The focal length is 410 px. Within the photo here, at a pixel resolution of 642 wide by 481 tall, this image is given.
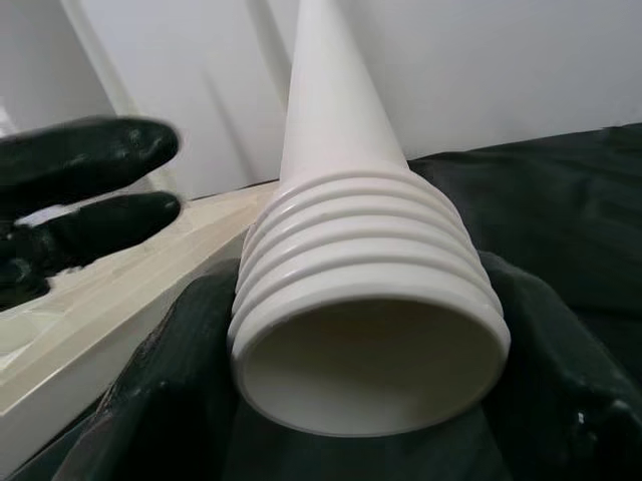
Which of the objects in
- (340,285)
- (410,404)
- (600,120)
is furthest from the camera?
(600,120)

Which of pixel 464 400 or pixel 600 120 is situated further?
pixel 600 120

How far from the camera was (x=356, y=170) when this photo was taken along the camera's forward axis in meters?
0.069

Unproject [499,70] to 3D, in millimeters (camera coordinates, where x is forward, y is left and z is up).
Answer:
(455, -199, 185)

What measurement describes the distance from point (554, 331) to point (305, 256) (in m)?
0.039

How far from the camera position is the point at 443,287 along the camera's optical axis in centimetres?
5.6

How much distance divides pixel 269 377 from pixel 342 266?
0.091 ft

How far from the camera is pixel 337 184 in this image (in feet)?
0.222

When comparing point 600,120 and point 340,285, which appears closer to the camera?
point 340,285

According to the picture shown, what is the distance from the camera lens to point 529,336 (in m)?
0.061

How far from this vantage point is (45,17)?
2.600ft

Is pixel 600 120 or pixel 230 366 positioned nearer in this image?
pixel 230 366

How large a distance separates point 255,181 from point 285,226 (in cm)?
77.5

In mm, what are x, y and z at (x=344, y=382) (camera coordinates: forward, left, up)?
(78, -4, -28)

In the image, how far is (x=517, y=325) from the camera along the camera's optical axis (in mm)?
64

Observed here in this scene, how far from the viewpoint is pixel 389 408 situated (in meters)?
0.075

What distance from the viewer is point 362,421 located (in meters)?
0.075

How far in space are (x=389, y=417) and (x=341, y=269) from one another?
3.5cm

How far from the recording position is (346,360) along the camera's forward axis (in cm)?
8.0

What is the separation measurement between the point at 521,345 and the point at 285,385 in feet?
0.132

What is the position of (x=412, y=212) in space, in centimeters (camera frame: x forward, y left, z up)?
(6.4, -1.4, 0.3)

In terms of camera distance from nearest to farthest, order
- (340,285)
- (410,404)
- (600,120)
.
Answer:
(340,285) < (410,404) < (600,120)

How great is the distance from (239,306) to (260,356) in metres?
0.011
